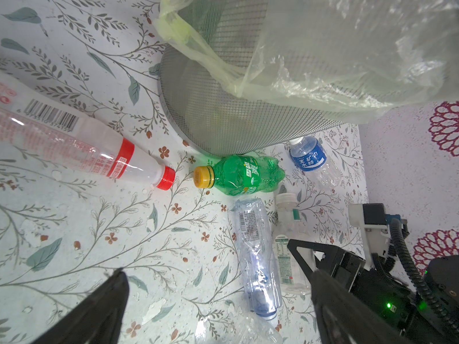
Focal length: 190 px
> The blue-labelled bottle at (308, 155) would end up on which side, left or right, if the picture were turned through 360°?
right
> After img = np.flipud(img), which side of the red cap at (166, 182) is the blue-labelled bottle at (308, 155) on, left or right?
right
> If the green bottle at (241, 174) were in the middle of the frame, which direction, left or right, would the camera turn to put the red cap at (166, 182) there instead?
left
